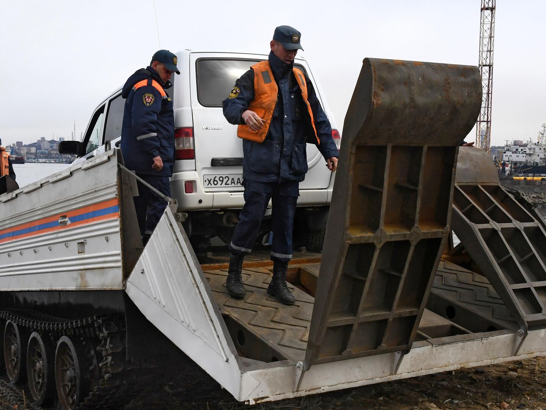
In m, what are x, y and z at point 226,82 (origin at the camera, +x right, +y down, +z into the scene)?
(-0.36, -0.94, 4.93)

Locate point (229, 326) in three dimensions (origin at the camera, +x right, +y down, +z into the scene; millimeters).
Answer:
(-256, 710, 3737)

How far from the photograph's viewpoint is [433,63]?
2.92 m

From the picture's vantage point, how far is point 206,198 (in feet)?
15.2

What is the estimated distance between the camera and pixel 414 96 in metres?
2.83

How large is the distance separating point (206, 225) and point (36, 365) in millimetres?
1754

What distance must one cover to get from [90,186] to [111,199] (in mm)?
292

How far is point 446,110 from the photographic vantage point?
9.63ft

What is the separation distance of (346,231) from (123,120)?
2509mm

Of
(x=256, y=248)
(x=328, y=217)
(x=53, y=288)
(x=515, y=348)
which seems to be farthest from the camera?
(x=256, y=248)

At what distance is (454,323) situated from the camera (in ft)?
13.7

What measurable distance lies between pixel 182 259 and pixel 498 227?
238 cm

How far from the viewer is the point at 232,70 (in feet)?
16.6

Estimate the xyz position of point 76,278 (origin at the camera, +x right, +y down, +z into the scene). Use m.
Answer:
(-1.33, 0.50, 4.31)

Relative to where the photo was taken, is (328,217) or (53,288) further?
(53,288)

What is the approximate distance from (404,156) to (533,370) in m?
2.73

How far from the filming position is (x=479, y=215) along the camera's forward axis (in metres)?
4.57

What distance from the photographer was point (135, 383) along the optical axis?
4136 mm

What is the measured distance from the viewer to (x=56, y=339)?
15.7 ft

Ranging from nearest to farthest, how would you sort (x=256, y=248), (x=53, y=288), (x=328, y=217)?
(x=328, y=217)
(x=53, y=288)
(x=256, y=248)

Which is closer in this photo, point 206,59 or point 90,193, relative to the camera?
point 90,193

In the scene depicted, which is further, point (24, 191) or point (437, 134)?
point (24, 191)

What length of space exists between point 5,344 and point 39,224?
1771 mm
